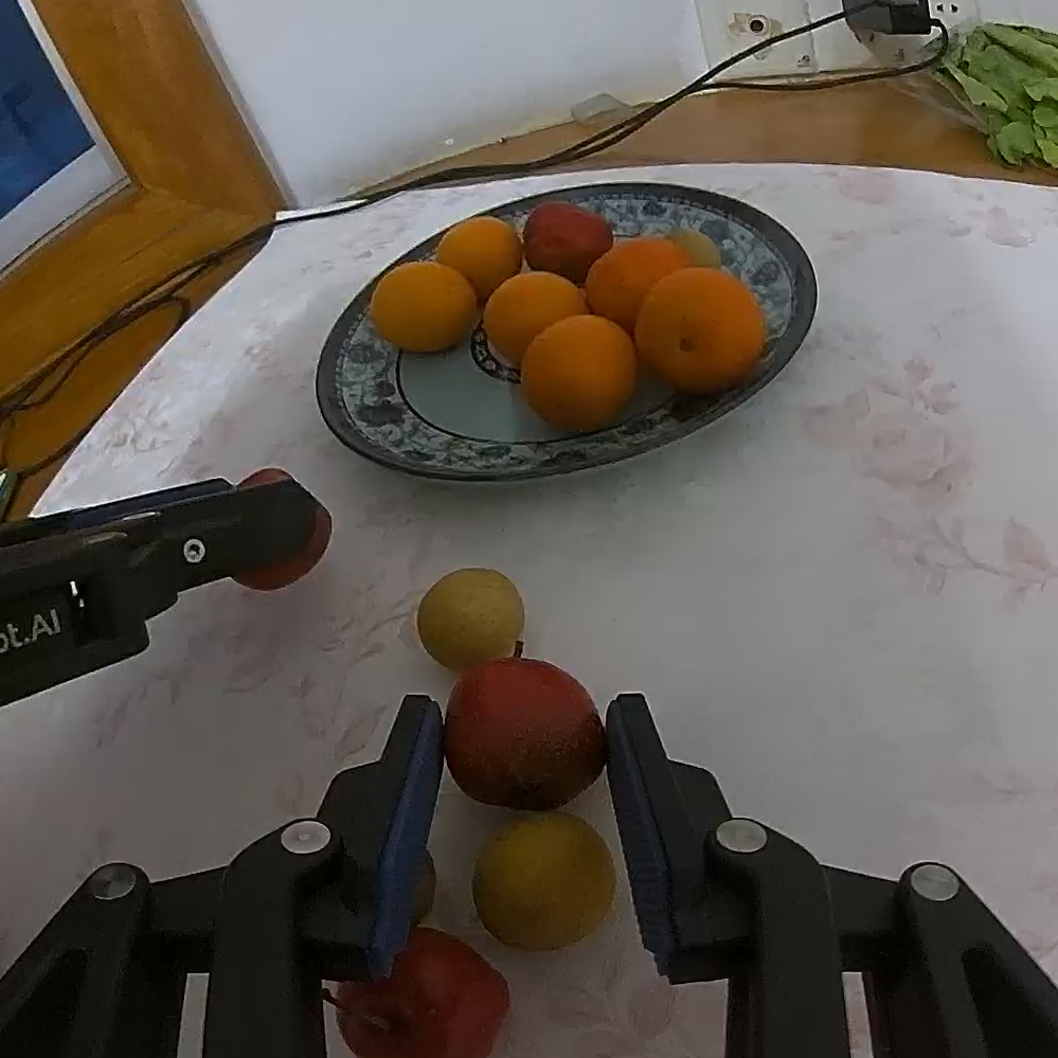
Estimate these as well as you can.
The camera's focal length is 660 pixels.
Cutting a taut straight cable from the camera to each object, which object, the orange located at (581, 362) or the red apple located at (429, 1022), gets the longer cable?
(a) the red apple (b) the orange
b
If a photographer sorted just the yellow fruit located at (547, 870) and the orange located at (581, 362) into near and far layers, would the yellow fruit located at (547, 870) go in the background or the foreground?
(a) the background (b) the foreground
b
